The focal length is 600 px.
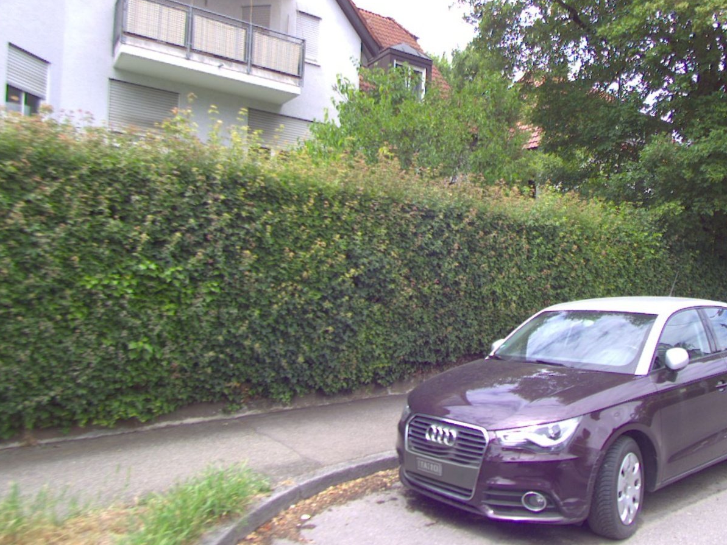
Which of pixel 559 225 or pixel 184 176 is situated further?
pixel 559 225

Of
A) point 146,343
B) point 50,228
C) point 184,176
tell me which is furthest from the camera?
point 184,176

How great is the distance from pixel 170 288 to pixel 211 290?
38 centimetres

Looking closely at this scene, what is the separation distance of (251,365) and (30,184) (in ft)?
7.93

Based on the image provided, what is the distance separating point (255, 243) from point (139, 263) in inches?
43.3

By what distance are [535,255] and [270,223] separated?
4026mm

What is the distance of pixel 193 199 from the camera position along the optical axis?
5648 mm

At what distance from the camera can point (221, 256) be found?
5697 mm

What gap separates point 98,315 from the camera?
517 centimetres

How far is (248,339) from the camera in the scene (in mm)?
5861

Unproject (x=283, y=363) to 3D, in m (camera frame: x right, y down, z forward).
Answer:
(-0.81, 0.90, 6.26)

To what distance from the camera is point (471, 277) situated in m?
7.65

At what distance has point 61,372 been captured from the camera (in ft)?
16.7

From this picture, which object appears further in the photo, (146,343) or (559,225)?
(559,225)

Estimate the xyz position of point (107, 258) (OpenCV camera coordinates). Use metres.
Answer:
(-2.10, -0.11, 5.20)

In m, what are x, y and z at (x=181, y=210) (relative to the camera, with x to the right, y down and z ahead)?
(-1.62, -0.54, 5.58)

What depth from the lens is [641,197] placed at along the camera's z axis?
40.1 ft

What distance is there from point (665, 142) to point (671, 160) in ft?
2.95

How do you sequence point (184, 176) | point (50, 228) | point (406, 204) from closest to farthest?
point (50, 228), point (184, 176), point (406, 204)

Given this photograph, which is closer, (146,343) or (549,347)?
(549,347)

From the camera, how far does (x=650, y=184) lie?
10.9 meters

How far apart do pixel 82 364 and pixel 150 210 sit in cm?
134

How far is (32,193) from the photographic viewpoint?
487cm
